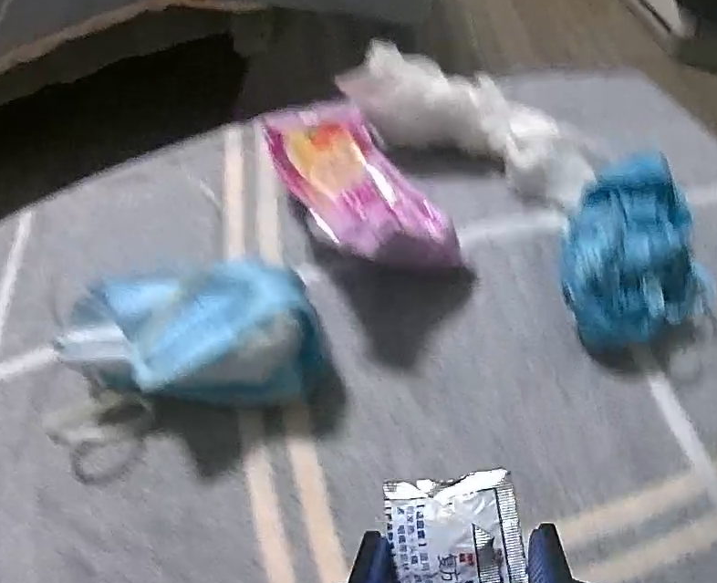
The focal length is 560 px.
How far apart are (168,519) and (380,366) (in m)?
0.083

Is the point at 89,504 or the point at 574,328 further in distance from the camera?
the point at 574,328

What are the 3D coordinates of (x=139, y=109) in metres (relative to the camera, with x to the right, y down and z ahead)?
(-0.340, -0.288, 0.785)

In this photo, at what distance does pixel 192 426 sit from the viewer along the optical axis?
0.572 feet

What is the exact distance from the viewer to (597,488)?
144 mm

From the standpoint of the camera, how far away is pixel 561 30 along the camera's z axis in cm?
87.4

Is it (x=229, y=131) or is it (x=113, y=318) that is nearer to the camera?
(x=113, y=318)

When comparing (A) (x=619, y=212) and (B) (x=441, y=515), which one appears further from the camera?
(A) (x=619, y=212)

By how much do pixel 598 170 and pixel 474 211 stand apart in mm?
54

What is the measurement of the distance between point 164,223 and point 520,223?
150 millimetres

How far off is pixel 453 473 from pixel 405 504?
38mm

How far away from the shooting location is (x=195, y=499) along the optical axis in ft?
0.517

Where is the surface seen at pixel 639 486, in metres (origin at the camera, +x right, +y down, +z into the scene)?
(0.081, 0.055, 0.142)

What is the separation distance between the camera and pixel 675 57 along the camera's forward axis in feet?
2.652

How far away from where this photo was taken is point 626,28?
896 millimetres

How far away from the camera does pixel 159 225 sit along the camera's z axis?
23.7 cm

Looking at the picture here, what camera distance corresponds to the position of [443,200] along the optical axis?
0.745 ft
